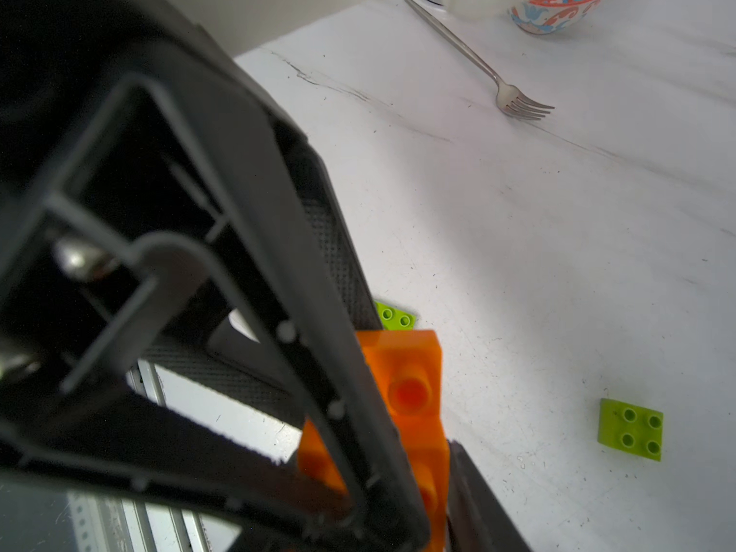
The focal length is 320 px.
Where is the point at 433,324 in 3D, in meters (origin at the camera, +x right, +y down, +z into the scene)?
(0.058, 0.041, 0.287)

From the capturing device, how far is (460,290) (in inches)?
11.48

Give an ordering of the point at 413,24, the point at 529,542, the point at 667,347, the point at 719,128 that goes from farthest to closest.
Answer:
1. the point at 413,24
2. the point at 719,128
3. the point at 667,347
4. the point at 529,542

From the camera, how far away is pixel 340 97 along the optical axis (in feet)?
1.21

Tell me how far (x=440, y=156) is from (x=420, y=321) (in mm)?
160

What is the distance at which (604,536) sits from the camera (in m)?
0.23

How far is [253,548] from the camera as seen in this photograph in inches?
2.38

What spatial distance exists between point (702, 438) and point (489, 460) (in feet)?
0.52

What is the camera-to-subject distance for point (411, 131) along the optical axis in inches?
13.53

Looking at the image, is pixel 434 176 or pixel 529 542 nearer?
pixel 529 542

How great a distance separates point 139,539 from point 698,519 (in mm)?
436

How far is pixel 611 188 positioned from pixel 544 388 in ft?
0.61

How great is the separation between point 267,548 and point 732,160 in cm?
44.5

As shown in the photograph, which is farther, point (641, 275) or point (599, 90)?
point (599, 90)

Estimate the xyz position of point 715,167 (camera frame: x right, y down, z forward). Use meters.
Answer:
(0.319, -0.093, 0.288)

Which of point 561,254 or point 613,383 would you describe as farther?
point 561,254

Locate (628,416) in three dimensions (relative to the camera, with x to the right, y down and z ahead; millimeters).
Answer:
(193, 97, 233)

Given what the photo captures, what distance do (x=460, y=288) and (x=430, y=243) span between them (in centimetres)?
4.8

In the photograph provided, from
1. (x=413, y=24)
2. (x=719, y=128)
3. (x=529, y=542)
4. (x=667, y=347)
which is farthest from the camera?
(x=413, y=24)

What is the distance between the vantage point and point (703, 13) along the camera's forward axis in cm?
33.2

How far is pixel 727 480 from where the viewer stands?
22.7 centimetres

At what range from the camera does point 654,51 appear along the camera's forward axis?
1.077ft

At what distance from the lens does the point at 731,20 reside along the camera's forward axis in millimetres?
325
